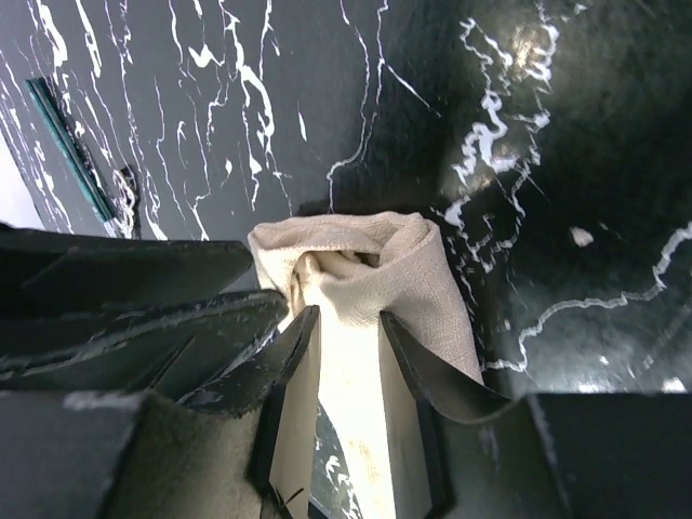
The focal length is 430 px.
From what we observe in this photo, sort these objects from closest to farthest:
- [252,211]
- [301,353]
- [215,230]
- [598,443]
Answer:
[598,443] < [301,353] < [252,211] < [215,230]

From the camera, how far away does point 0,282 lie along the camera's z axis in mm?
125

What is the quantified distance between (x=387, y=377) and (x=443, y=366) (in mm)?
26

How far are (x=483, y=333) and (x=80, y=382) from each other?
0.124 metres

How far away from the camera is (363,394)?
6.66 inches

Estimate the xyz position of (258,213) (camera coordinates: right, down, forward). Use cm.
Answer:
(-4.4, -2.4, 20.4)

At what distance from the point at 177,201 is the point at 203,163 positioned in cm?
4.9

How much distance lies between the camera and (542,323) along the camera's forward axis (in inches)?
5.10

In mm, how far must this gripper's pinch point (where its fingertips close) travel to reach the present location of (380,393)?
38

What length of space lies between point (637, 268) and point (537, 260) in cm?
2.4

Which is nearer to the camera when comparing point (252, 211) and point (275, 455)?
point (275, 455)

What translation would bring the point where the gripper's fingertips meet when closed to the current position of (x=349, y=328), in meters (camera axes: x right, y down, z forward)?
(0.002, 0.004, 0.005)

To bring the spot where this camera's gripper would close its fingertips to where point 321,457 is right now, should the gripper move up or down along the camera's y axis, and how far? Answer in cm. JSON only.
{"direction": "down", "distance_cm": 11.1}

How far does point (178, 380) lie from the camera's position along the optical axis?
13.8 centimetres

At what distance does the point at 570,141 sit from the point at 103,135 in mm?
291

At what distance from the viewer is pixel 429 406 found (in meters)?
0.068

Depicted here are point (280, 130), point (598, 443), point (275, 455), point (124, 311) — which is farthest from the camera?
point (280, 130)

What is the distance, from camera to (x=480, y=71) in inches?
4.28

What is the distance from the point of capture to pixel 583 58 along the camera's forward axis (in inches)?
3.67

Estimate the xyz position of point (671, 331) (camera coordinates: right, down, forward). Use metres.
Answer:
(0.082, 0.017, 0.106)

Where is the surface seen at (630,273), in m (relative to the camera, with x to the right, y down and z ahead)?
(0.071, 0.002, 0.106)

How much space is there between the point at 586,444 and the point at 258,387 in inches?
2.42

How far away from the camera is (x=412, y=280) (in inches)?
5.26

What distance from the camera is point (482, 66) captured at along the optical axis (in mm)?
108

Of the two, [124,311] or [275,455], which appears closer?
[275,455]

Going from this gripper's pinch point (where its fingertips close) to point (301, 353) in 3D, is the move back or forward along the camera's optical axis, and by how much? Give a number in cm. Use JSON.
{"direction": "back", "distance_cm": 4.8}

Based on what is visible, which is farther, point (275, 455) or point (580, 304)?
point (580, 304)
